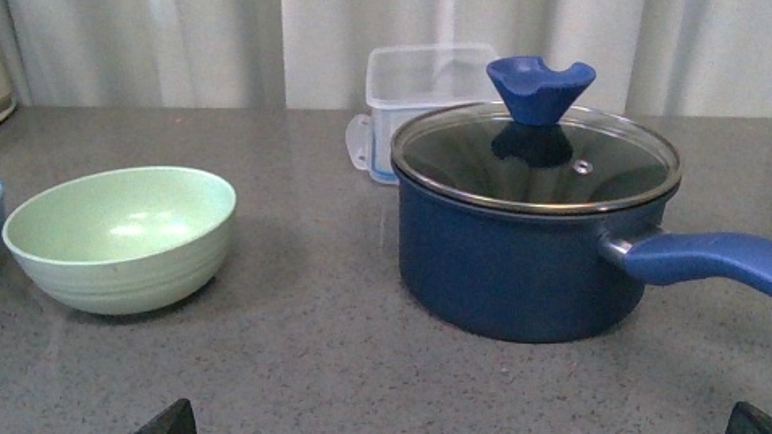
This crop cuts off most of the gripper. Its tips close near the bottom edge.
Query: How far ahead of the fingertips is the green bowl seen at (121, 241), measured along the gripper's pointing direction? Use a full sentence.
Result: Depth-wise, along the approach, the green bowl seen at (121, 241) lies in front of the fingers by 307 mm.
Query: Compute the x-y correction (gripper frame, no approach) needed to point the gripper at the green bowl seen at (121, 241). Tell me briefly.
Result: You'd move 193 mm to the left and 127 mm down.
